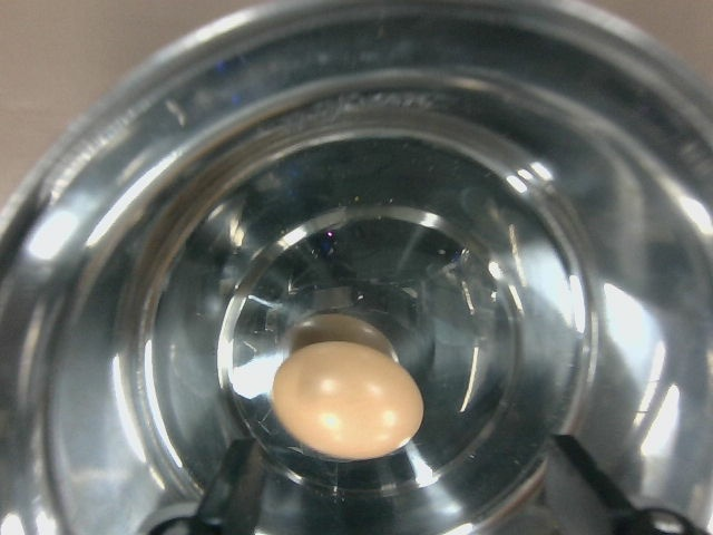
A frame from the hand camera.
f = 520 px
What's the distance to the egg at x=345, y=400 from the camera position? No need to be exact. 19 cm
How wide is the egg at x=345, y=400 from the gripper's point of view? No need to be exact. 6 cm
